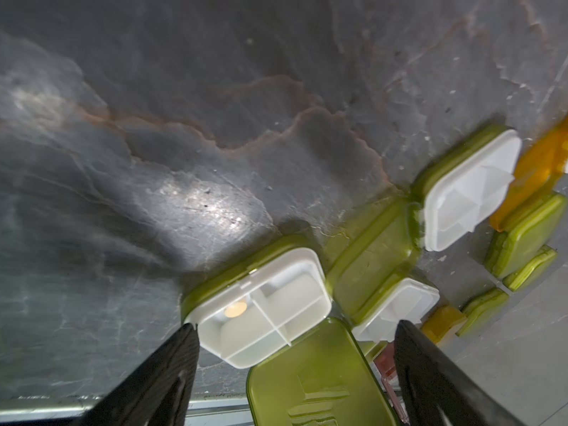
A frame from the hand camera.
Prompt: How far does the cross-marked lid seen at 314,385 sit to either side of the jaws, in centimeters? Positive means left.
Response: -1.0

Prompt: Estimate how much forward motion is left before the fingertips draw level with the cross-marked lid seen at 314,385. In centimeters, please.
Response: 1.4

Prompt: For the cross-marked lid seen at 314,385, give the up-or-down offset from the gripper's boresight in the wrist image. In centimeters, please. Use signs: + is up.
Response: -5.8

